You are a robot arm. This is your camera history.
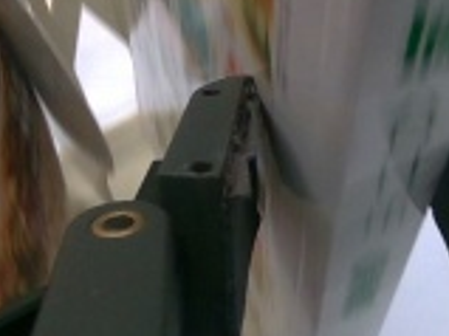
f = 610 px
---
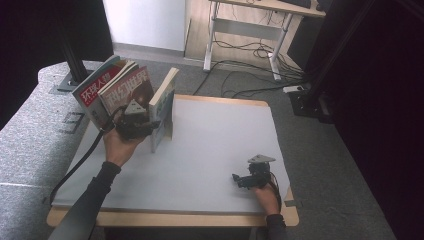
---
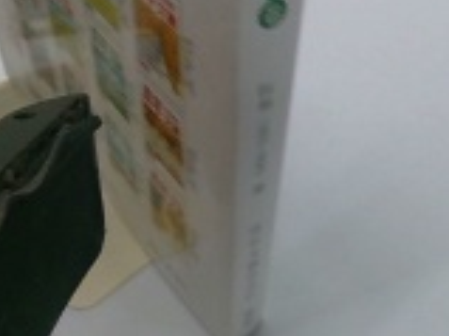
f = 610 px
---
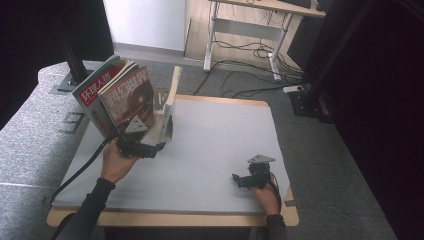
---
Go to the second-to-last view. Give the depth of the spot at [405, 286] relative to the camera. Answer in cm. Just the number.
23.3
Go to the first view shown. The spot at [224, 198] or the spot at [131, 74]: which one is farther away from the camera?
spot at [131, 74]
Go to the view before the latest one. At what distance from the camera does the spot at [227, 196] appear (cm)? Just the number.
16.3
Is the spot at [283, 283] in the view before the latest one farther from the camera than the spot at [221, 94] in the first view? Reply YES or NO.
YES
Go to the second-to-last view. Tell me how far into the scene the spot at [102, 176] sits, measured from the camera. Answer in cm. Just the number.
26.5
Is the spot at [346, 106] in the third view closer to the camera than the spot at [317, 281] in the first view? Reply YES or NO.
NO
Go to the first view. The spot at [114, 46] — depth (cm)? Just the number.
36.4
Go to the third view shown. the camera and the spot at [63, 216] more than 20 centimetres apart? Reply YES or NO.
NO
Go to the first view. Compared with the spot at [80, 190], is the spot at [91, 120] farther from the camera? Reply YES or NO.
NO
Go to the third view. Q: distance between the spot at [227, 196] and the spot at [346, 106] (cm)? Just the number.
14.5
